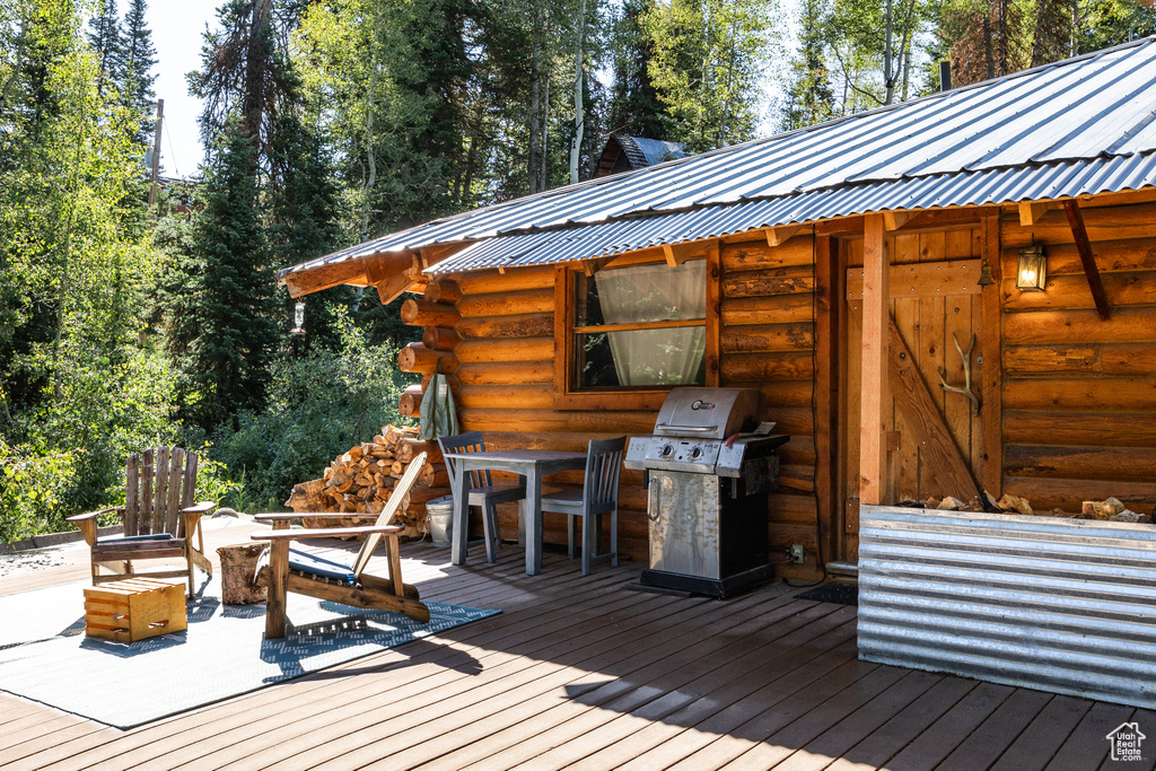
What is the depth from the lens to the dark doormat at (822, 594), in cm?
500.4
